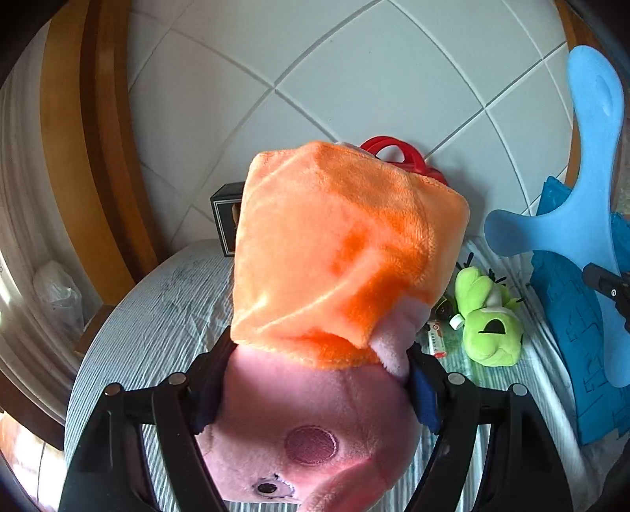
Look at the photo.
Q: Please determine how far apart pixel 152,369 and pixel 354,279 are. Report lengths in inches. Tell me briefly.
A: ~18.2in
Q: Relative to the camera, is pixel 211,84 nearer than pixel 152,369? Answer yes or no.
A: no
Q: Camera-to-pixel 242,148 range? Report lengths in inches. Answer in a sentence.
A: The camera is 22.5in from pixel 242,148.
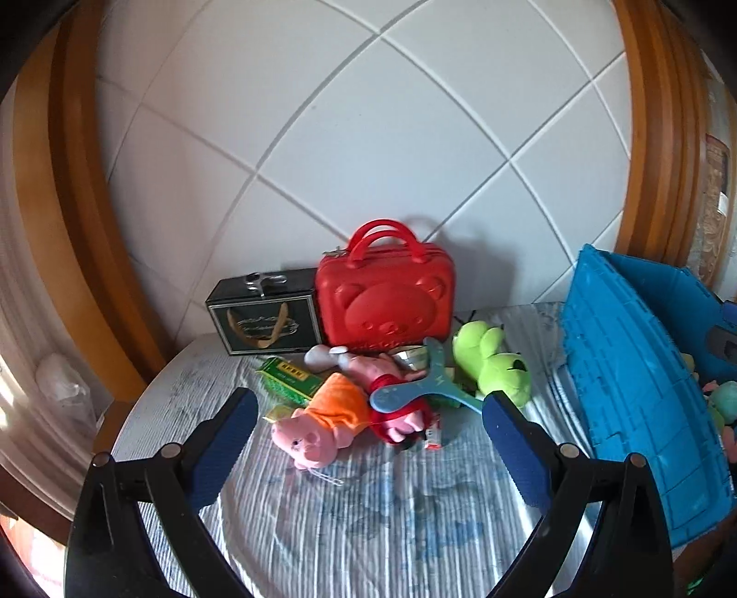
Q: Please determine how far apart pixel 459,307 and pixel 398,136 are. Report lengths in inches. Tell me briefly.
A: ~18.6in
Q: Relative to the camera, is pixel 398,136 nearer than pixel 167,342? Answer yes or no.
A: yes
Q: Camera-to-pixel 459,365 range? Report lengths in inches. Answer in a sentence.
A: The camera is 21.3in from pixel 459,365.
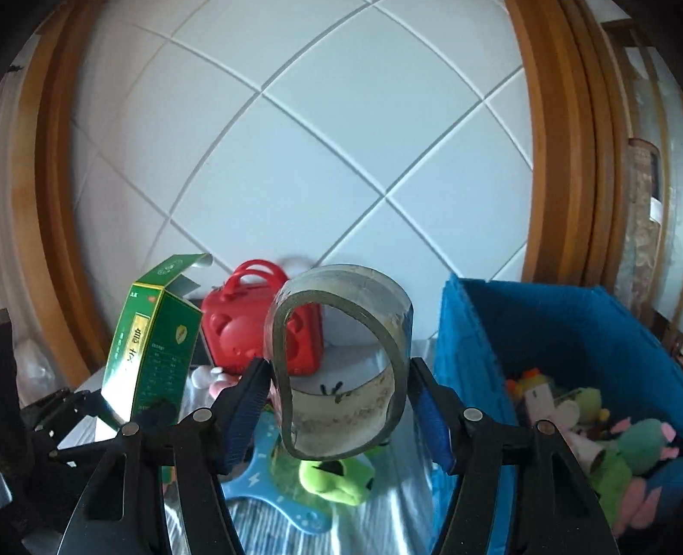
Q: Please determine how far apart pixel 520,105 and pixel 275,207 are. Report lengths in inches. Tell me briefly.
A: ~31.8in
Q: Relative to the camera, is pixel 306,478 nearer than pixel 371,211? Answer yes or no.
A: yes
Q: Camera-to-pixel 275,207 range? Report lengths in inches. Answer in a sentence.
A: The camera is 26.1in from pixel 275,207.
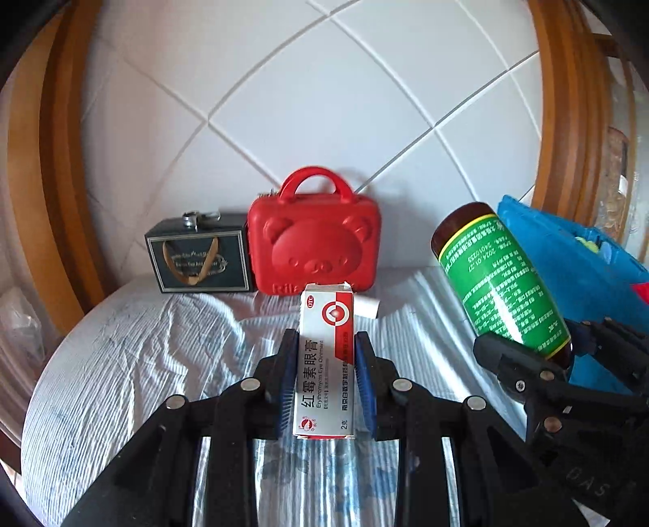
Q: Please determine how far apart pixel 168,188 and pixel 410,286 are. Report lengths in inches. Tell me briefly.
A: ~28.4in
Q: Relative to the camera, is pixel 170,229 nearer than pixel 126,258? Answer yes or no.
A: yes
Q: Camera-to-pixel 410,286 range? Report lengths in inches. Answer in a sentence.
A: The camera is 25.9in from pixel 410,286.
